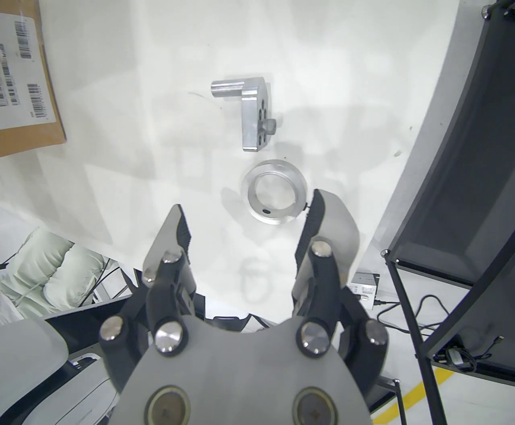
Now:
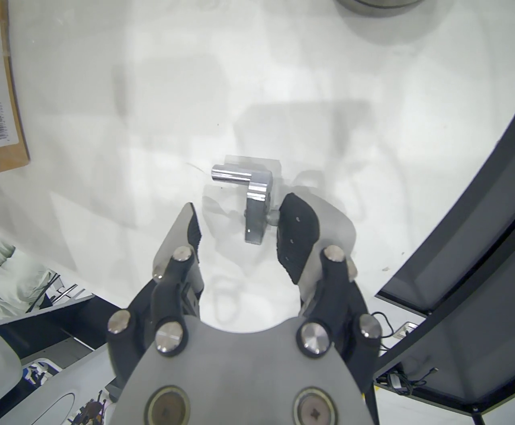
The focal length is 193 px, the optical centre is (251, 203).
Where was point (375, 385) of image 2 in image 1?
[433, 365]
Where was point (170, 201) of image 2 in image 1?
[181, 139]
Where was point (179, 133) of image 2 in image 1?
[180, 65]
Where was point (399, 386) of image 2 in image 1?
[461, 362]
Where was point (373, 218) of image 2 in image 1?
[371, 95]
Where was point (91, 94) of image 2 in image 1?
[109, 57]
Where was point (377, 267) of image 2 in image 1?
[390, 155]
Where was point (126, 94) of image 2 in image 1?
[135, 46]
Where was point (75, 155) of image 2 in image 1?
[101, 120]
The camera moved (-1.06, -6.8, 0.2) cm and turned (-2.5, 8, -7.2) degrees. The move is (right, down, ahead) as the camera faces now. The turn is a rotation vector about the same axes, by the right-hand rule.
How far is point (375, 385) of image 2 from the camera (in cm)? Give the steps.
In image 1: (433, 365)
Lens distortion: too large to triangulate
Estimated depth ≈ 42.7 cm
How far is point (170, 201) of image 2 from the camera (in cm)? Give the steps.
In image 1: (181, 139)
Lens distortion: small
With the camera's turn undone = (181, 139) rotated by (2.5, -8, 7.2) degrees = (157, 114)
Disparity in y = 114 − 201 = -87 px
Pixels from centre = 114 − 203 = -89 px
Depth = (focal length × move down − pixels from centre × move ahead) ÷ disparity = (193 × (-6.8) − (-89) × 0.2) ÷ (-87) = (-1312.4 − (-17.8)) ÷ (-87) = -1294.6 ÷ (-87) = 14.9 cm
